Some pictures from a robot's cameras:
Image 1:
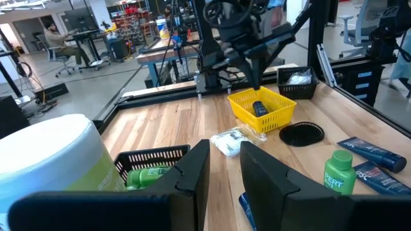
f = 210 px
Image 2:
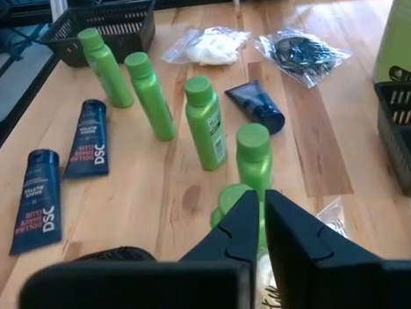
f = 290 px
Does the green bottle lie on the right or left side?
Left

